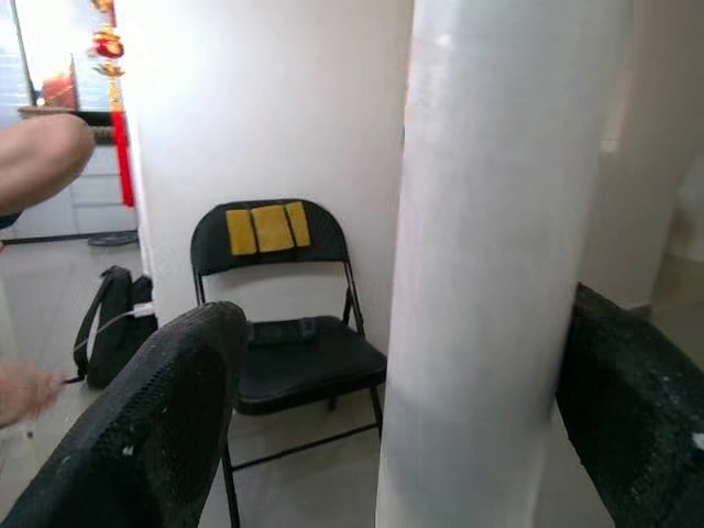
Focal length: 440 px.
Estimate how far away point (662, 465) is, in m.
0.061
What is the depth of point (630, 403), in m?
0.066
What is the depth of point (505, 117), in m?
0.065
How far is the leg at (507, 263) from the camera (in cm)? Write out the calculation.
Actual size ≈ 3.1 cm
Edge pixels: (394, 253), (577, 270)
Apparent size = √((577 − 394)² + (270 − 253)²) = 184 px
Depth = focal length × actual size ÷ apparent size = 440 × 3.1 ÷ 184 = 7.4 cm
